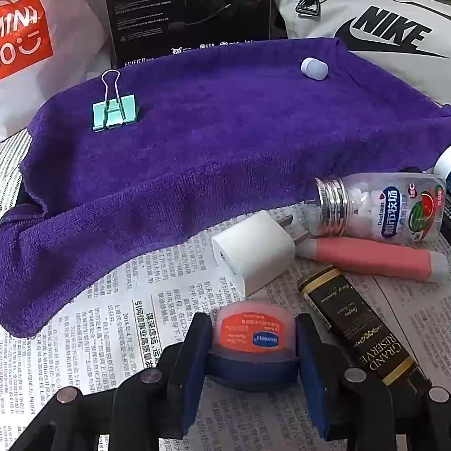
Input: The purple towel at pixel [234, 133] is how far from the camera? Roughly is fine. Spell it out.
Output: eight inches
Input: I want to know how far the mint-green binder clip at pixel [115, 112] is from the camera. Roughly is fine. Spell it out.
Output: eight inches
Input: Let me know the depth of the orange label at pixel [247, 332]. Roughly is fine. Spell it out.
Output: four inches
